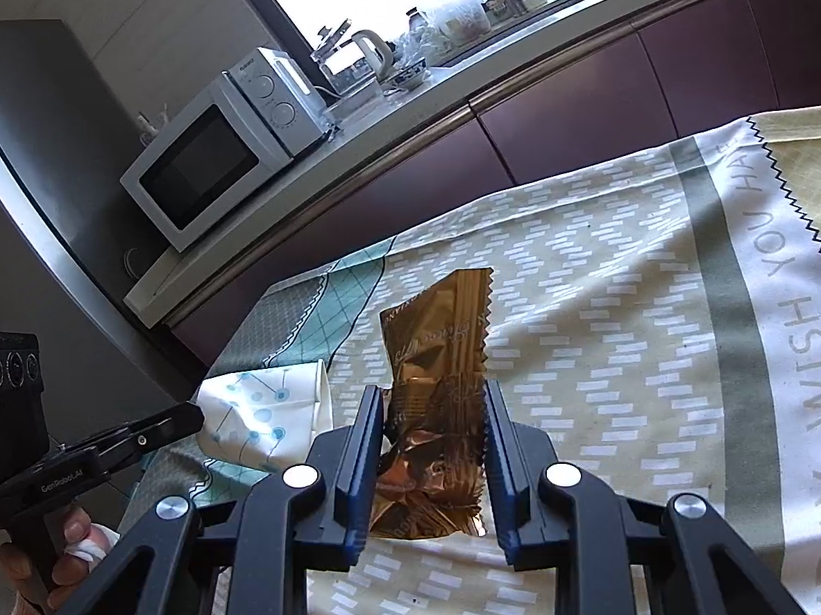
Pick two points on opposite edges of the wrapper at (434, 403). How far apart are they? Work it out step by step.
Actual size: about 2.6 cm
Endpoints: (386, 402), (485, 405)
Size in the image = sqrt((485 - 386)^2 + (405 - 402)^2) = 99 px
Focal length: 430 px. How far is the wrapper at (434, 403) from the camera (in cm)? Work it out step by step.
Depth = focal length * actual size / size in the image = 430 * 2.6 / 99 = 11.3 cm
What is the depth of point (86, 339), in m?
0.648
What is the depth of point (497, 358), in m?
0.232
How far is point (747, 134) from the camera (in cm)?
22.7
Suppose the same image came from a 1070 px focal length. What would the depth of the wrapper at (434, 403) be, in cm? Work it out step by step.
Depth = focal length * actual size / size in the image = 1070 * 2.6 / 99 = 28.1 cm
